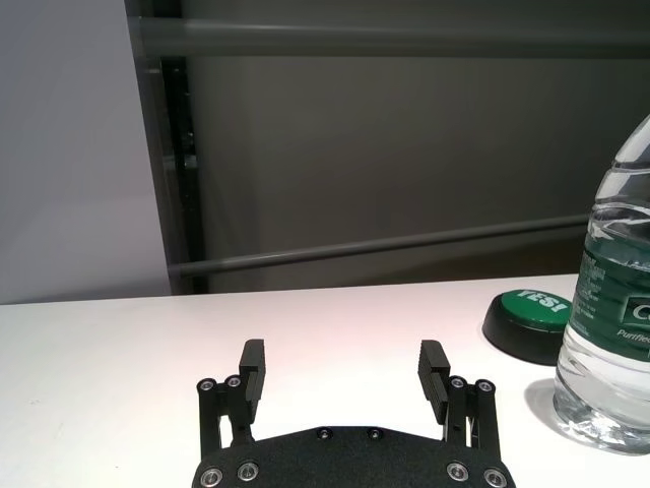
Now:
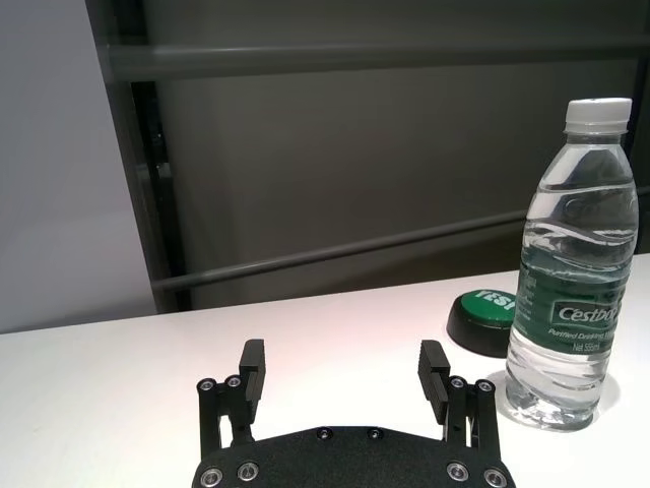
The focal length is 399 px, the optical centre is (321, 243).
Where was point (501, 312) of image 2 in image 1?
[547, 314]
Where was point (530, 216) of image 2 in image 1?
[601, 197]
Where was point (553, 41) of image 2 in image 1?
[606, 36]
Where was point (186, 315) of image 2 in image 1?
[200, 298]
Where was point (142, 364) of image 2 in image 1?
[150, 344]
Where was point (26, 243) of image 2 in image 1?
[42, 211]
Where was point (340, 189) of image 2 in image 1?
[368, 186]
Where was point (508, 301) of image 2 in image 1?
[556, 302]
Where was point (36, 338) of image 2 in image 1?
[45, 310]
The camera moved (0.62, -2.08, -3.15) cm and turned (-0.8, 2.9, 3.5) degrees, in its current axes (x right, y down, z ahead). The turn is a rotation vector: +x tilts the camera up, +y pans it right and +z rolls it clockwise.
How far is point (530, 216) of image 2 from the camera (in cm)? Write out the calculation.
Same point in image 1: (601, 197)
Lens distortion: small
With the camera's turn undone = (601, 197) rotated by (0.8, -2.9, -3.5) degrees = (569, 177)
Parallax in x = 569 − 530 = 39 px
Pixels from centre = 569 − 321 = 248 px
Depth = (focal length × move right − pixels from centre × move ahead) / parallax = (399 × 0.62 − 248 × (-3.15)) / 39 = (247.38 − (-781.2)) / 39 = 1028.58 / 39 = 26.4 cm
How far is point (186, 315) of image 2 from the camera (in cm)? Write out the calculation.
Same point in image 1: (200, 298)
Lens distortion: small
With the camera's turn undone = (200, 298) rotated by (0.8, -2.9, -3.5) degrees = (181, 301)
Parallax in y = 301 − 315 = -14 px
Pixels from centre = 301 − 243 = 58 px
Depth = (focal length × move down − pixels from centre × move ahead) / parallax = (399 × (-2.08) − 58 × (-3.15)) / (-14) = (-829.92 − (-182.7)) / (-14) = -647.22 / (-14) = 46.2 cm
